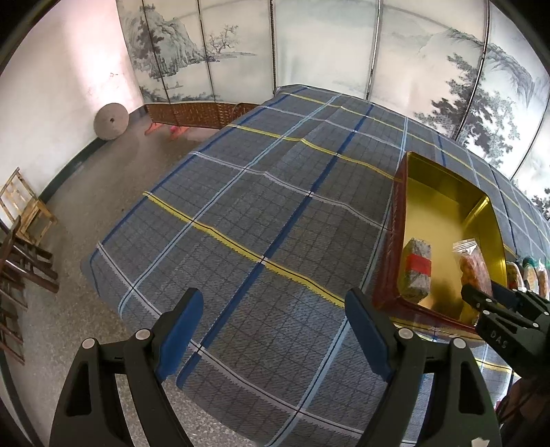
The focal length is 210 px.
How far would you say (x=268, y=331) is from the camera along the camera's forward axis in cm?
17.1

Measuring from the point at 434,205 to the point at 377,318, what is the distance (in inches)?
10.87

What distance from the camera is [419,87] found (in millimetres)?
608

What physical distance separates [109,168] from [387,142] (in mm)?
2129

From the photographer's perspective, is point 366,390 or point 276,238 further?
point 276,238

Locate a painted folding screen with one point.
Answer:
(309, 52)

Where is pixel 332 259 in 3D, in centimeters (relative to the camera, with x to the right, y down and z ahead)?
(6.0, 2.6, 21.0)

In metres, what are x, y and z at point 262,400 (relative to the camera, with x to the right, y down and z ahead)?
(-0.010, 0.136, 0.133)

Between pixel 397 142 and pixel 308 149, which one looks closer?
pixel 308 149

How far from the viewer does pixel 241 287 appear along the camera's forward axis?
0.196 m

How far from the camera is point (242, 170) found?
11.53 inches

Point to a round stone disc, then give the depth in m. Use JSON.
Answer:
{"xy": [112, 121], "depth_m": 1.661}

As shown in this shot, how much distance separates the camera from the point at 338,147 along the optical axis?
0.327m

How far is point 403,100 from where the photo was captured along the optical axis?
0.713m

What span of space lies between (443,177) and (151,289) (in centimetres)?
42.3

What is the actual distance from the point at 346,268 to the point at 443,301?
13.1cm

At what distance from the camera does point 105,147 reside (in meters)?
1.738

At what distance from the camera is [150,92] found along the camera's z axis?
1322mm

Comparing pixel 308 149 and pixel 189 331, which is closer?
pixel 189 331
